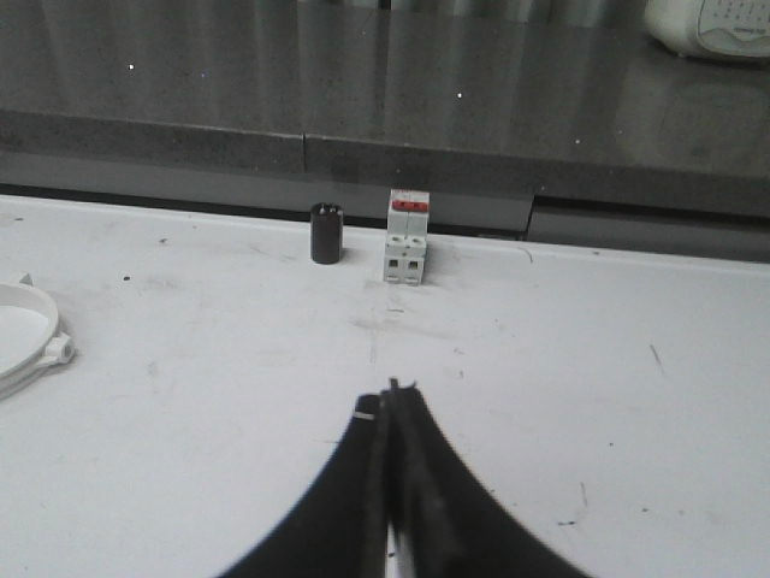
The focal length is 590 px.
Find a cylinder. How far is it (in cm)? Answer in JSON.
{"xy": [325, 213], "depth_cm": 52.4}
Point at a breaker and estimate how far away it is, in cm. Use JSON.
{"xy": [410, 205], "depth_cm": 50.5}
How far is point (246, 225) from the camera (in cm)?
59.6
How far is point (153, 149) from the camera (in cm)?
57.0
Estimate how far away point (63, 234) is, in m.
0.564
